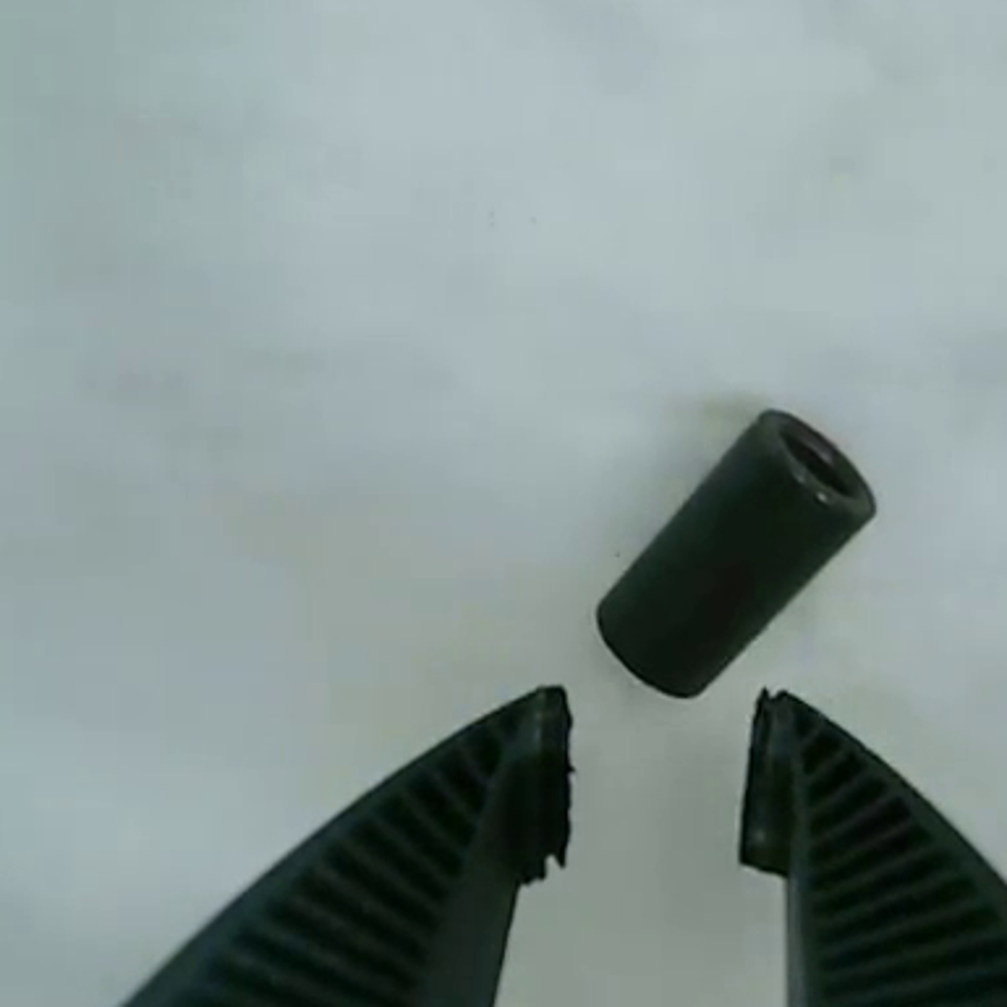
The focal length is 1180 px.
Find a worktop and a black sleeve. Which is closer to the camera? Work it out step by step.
Worktop: at (100, 286), depth ≈ 17.2 cm
Black sleeve: at (731, 561), depth ≈ 15.1 cm
Comparison: 15.1 < 17.2
Closer: black sleeve
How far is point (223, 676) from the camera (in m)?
0.194
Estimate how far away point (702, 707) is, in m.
0.169
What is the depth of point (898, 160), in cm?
13.4
